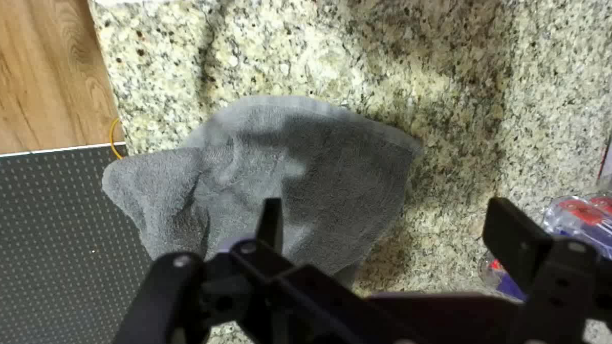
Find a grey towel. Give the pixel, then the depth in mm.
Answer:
(339, 170), 454 mm

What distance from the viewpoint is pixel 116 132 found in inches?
49.51

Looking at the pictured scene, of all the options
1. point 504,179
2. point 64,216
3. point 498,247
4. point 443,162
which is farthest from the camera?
point 64,216

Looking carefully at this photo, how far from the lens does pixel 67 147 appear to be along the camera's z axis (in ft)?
4.063

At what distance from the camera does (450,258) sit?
63.3 cm

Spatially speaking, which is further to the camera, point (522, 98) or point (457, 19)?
point (522, 98)

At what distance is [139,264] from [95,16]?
1.341 metres

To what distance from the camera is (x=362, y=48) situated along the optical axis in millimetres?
428

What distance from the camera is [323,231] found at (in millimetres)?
486

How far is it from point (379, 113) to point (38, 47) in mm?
1094

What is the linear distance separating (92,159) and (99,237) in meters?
0.318

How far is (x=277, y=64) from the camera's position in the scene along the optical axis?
413 millimetres

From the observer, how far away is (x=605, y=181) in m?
0.637

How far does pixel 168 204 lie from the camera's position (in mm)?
370

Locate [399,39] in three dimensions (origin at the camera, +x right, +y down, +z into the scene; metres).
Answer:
(0.108, -0.153, 0.433)

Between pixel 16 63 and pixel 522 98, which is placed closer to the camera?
pixel 522 98

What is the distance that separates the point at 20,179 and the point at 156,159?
1.175 meters

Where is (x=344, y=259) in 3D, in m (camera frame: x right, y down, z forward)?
(0.055, 0.124, 0.530)
